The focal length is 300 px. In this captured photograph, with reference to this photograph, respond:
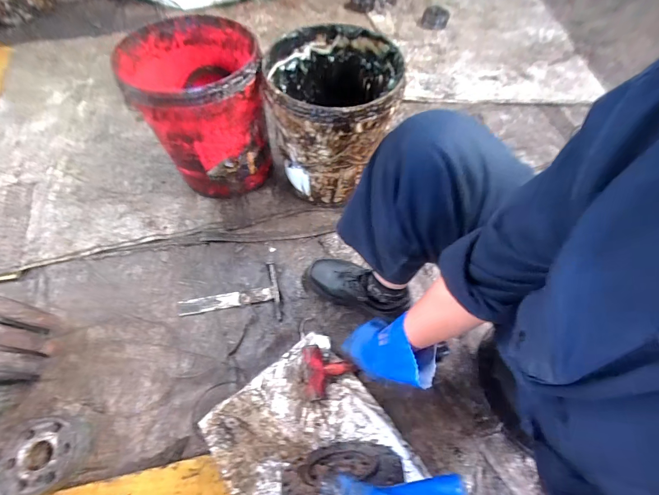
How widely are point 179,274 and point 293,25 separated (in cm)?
138.5

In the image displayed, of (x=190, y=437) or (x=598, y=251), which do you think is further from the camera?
(x=190, y=437)

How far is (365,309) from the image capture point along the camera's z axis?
0.720 meters

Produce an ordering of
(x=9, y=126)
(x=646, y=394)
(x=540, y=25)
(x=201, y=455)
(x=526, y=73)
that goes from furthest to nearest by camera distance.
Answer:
(x=540, y=25), (x=526, y=73), (x=9, y=126), (x=201, y=455), (x=646, y=394)

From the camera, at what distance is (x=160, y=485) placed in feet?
1.815

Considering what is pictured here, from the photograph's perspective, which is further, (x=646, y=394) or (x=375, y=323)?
(x=375, y=323)

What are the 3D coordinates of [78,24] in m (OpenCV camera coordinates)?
(-1.112, -0.986, 1.329)

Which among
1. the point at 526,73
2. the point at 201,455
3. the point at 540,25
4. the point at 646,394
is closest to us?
the point at 646,394

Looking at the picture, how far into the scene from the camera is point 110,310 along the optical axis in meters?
0.703

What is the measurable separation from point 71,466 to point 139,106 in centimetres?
68.9

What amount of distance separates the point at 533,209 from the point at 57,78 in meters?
1.589

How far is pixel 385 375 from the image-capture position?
0.478 m

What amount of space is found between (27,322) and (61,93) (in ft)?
3.034

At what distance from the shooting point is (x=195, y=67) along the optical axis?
81.2 centimetres

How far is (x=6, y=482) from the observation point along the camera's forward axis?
517mm

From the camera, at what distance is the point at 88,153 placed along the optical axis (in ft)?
3.105

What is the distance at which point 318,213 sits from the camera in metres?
0.854

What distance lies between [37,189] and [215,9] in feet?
3.692

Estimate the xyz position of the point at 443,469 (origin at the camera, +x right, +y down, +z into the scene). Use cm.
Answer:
(22.4, 43.3, 58.7)

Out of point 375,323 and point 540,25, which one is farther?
point 540,25

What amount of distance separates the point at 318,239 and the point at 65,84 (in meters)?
1.142

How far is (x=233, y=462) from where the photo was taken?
54.1cm

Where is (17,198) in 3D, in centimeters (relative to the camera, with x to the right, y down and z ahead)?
(-86.9, -13.5, 83.7)
